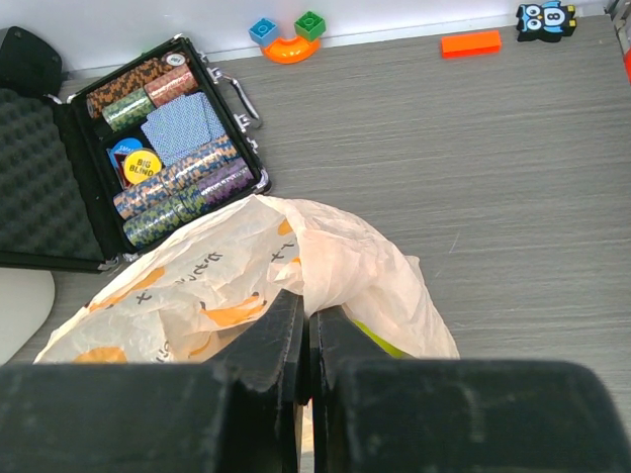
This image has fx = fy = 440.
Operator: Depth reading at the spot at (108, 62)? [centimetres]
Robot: Around 71.7 cm.
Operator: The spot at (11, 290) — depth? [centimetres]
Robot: About 48.8 cm.
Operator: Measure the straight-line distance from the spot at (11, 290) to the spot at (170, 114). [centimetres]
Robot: Straight line: 29.9 cm.
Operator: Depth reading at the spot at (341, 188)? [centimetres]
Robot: 56.4 cm from the camera.
